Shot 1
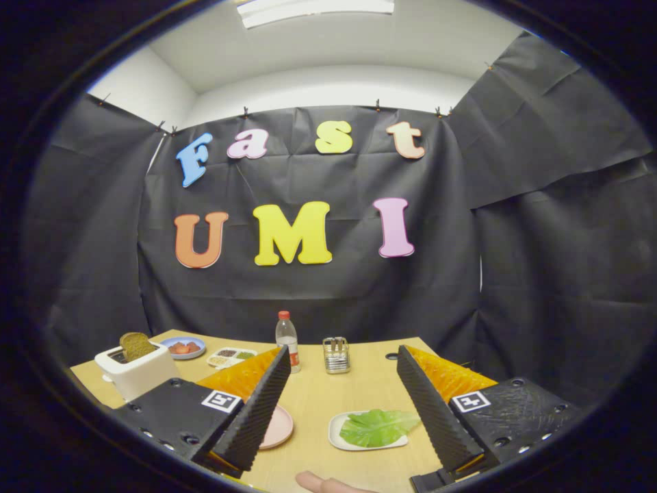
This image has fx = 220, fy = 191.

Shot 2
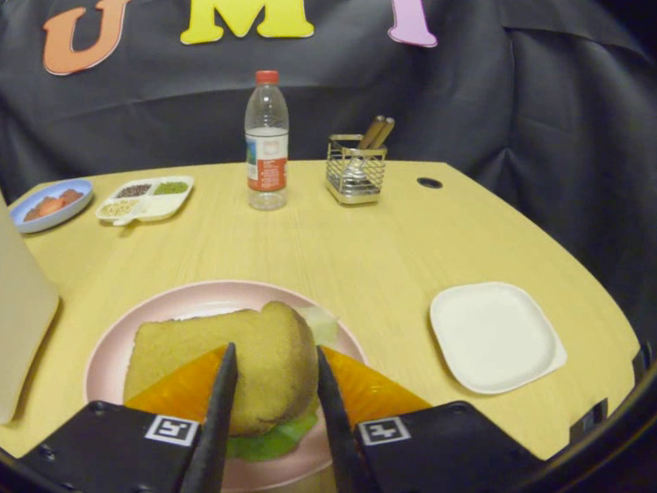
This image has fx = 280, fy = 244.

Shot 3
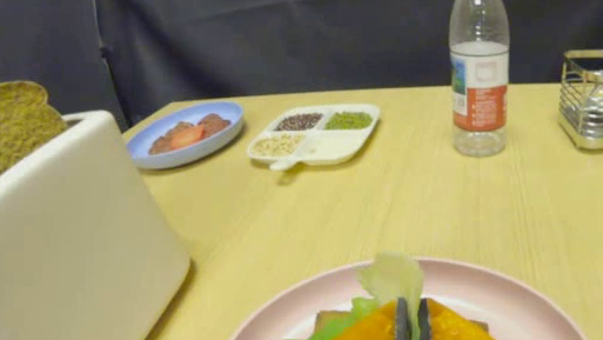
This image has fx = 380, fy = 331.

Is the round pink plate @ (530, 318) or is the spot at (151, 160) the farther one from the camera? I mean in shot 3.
The spot at (151, 160) is more distant.
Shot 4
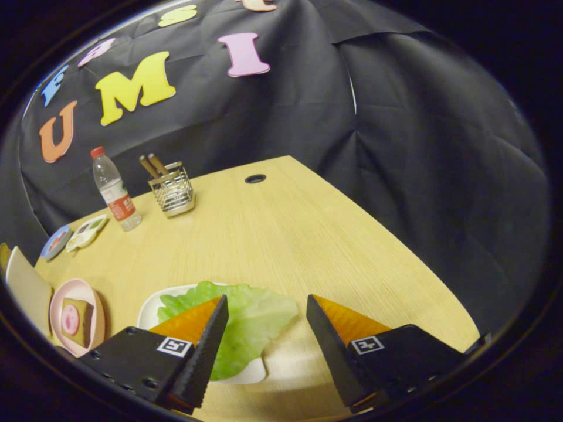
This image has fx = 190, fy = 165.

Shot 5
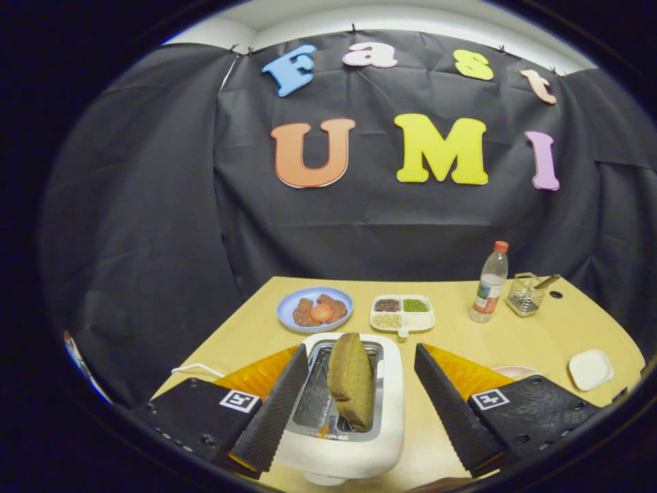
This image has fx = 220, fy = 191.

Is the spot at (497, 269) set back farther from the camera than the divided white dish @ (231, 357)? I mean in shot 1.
Yes
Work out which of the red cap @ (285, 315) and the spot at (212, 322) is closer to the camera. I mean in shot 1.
The red cap @ (285, 315) is in front.
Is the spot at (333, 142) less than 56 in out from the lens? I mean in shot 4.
Yes
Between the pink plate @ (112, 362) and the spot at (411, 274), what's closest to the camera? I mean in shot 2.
Closer: the pink plate @ (112, 362)
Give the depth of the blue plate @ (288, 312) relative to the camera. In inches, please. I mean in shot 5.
Depth: 21.7 in.
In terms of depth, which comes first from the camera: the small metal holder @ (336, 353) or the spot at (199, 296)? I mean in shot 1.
Closer: the small metal holder @ (336, 353)
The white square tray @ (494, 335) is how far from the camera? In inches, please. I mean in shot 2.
Roughly 9.4 in from the viewpoint.
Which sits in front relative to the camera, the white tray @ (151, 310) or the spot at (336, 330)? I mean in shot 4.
The spot at (336, 330), I think.
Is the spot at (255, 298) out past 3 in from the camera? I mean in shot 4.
Yes
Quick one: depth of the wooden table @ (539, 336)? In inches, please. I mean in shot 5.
Looks like 11.6 in.
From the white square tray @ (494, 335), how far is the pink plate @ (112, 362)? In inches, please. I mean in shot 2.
~13.4 in
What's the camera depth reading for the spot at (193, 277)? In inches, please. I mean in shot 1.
Approximately 37.3 in.
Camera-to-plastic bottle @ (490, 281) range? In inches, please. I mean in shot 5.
I'd say 15.4 in.
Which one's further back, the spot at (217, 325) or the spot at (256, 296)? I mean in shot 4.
The spot at (256, 296) is deeper.
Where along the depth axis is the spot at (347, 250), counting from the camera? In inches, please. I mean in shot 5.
Roughly 32.6 in.
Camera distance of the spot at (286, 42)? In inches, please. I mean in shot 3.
Roughly 30.7 in from the viewpoint.
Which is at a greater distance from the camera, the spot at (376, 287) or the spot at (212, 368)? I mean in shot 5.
I think the spot at (376, 287).
